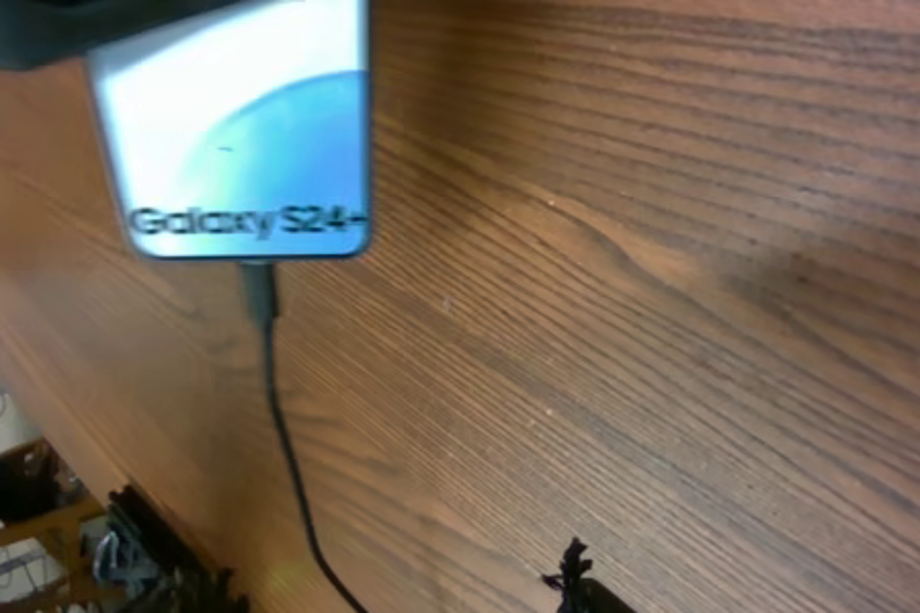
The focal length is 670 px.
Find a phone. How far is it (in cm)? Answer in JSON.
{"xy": [232, 91], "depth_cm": 17.8}
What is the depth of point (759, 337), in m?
0.227
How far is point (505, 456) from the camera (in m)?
0.307
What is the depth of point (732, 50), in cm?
21.2
